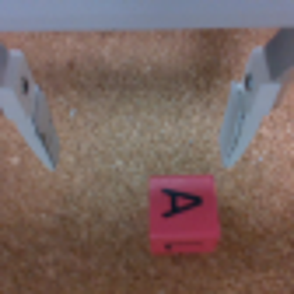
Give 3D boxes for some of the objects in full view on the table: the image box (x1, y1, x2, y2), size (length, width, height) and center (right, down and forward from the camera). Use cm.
red letter cube: [150, 175, 220, 256], [3.5, 3.5, 3.6], [1.9, 3.9, 20.6] cm

